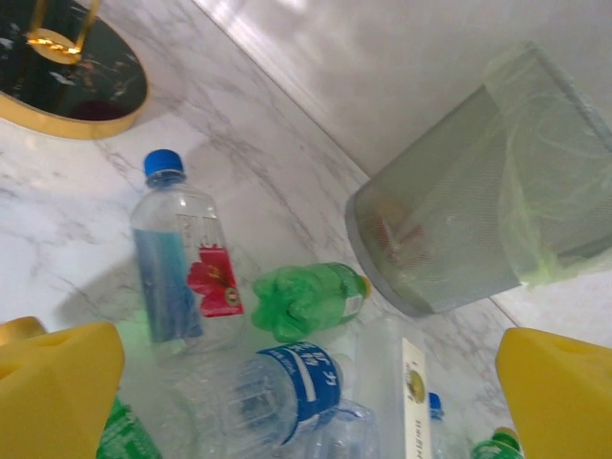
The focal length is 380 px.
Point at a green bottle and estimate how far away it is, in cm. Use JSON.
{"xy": [306, 301], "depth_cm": 29.5}
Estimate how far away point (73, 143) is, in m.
0.292
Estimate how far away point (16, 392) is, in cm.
6.3
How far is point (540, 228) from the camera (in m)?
0.329
